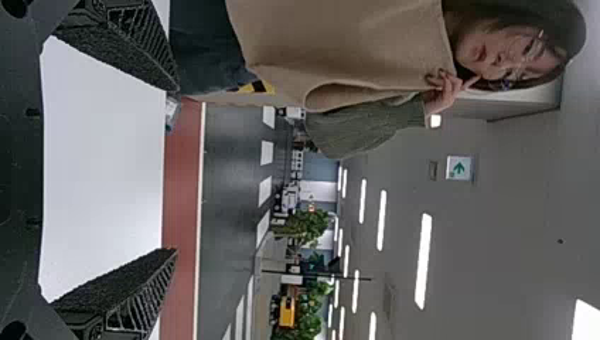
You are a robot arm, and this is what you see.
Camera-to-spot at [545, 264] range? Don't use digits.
two hundred five centimetres
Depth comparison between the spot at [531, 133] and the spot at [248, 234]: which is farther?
the spot at [248, 234]
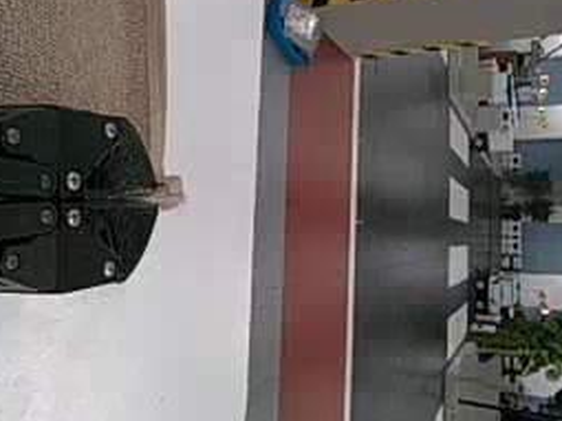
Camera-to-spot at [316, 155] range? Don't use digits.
two hundred fifty-two centimetres
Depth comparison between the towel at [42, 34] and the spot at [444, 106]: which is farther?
the spot at [444, 106]
